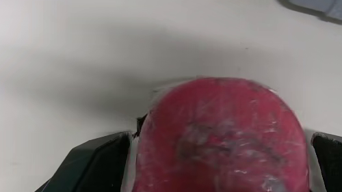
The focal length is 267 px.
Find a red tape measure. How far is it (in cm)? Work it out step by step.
Position in the image: (220, 162)
Edges: (137, 158), (308, 163)
Size in pixels = √((308 − 137)² + (163 − 158)²) = 171 px
Real size ≈ 5.3 cm
Depth = focal length × real size ÷ size in pixels = 267 × 5.3 ÷ 171 = 8.3 cm
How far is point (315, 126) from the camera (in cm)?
10.7
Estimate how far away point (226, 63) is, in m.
0.116
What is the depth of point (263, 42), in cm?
12.0
